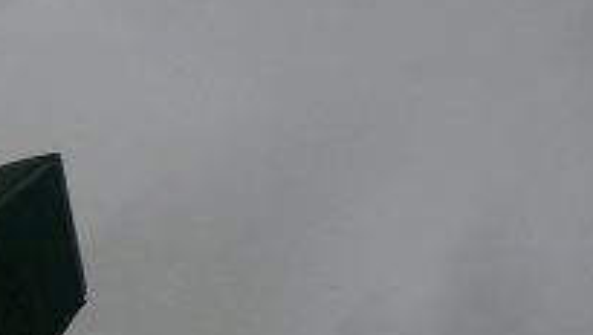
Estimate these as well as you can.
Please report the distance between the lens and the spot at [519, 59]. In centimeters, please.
That's 21.0 centimeters.
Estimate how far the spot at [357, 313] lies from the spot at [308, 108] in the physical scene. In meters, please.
That's roughly 0.075 meters.
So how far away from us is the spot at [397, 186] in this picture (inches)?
It's roughly 7.2 inches from the lens.
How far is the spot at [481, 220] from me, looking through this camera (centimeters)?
Estimated at 17.1 centimeters.
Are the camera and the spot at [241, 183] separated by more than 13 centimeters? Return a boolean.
True
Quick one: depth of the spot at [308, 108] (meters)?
0.206 meters.
